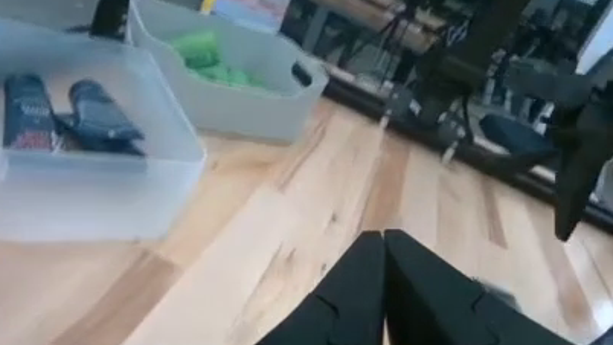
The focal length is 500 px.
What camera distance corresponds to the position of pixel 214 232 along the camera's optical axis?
1.220 feet

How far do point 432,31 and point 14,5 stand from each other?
95.03 inches

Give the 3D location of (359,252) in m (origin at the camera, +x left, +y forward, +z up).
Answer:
(-0.010, 0.092, -0.015)

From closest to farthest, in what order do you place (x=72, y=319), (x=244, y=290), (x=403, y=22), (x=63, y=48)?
(x=72, y=319) < (x=244, y=290) < (x=63, y=48) < (x=403, y=22)

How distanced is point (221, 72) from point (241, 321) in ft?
1.069

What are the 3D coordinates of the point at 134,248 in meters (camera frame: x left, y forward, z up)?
(0.110, 0.327, -0.048)

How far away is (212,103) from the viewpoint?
1.572 feet

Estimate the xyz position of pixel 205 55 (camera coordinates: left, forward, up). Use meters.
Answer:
(0.108, 0.535, 0.125)

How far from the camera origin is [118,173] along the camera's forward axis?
29.4 cm

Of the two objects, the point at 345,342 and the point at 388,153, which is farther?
the point at 388,153

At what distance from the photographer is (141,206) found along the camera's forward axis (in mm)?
318

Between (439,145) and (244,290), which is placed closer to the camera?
(244,290)

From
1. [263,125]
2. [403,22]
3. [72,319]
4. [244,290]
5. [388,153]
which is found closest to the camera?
[72,319]

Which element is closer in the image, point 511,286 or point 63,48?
point 63,48

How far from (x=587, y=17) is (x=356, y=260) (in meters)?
4.171

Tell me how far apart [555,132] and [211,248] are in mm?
246

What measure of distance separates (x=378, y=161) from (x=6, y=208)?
42.2 centimetres

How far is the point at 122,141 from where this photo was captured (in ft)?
1.211

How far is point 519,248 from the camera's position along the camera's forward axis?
0.552m

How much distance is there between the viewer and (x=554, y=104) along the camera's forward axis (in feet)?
0.880

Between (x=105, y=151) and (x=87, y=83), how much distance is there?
3.68 inches

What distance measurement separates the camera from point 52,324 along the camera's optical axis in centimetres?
26.0

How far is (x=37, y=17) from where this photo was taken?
9.480ft
